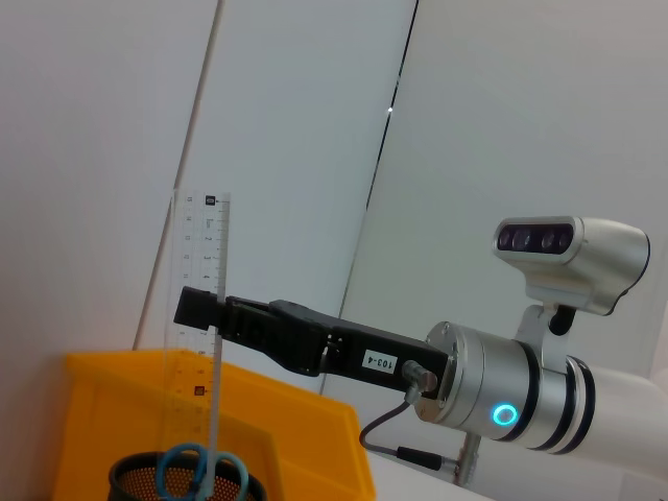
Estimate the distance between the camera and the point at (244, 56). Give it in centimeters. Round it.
59

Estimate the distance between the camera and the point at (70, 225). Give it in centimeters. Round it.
46

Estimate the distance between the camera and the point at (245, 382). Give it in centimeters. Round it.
56

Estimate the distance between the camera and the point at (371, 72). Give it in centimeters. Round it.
81

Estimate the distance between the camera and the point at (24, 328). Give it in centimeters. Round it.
45

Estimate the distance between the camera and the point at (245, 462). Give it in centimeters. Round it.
41

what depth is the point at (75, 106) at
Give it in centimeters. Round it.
44

